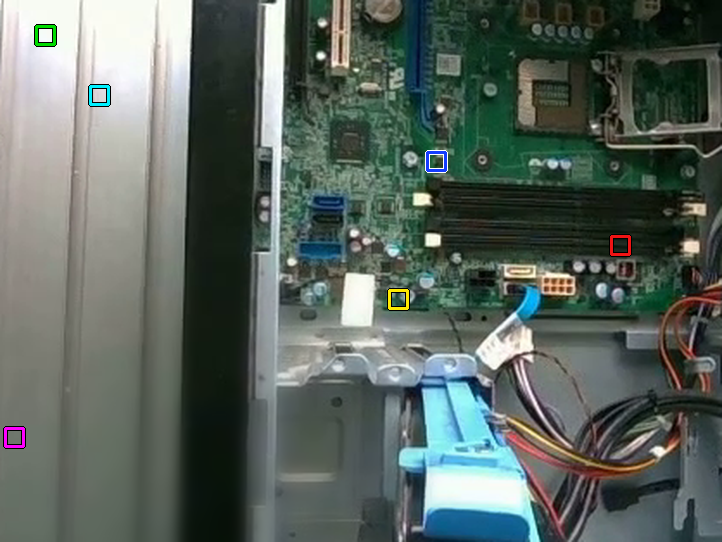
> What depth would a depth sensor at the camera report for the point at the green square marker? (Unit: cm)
Depth: 37.1 centimetres.
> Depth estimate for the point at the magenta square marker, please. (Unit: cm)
Around 36.8 centimetres.
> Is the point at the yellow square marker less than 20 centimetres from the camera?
No
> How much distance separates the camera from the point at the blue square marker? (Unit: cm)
Roughly 36.2 centimetres from the viewpoint.
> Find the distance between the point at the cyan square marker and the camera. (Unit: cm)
Looks like 37.2 centimetres.
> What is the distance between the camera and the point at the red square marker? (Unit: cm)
I'd estimate 36.2 centimetres.
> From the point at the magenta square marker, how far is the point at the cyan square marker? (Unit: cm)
The distance is about 18.6 centimetres.
